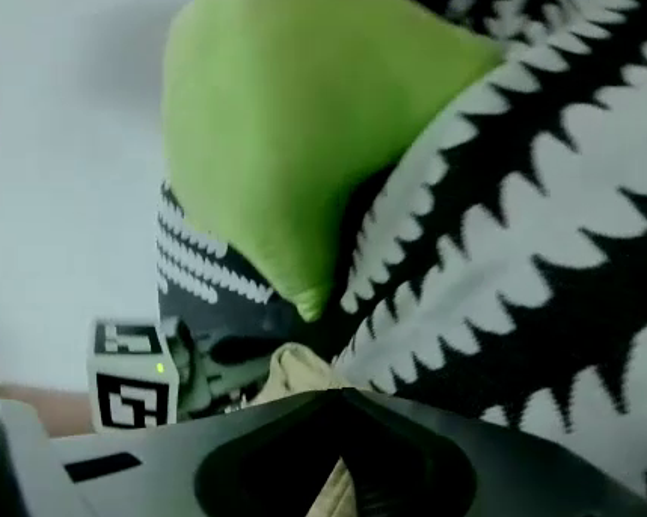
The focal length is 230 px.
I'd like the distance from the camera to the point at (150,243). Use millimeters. That's 451 millimeters.
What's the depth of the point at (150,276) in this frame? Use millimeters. Roughly 513 millimeters from the viewpoint.
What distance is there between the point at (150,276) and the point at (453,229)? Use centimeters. It comes to 65.8 centimeters.
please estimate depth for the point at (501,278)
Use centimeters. About 6.0 centimeters.
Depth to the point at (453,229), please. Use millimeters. The camera is 81 millimeters from the point at (453,229).
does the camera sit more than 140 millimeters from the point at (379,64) no
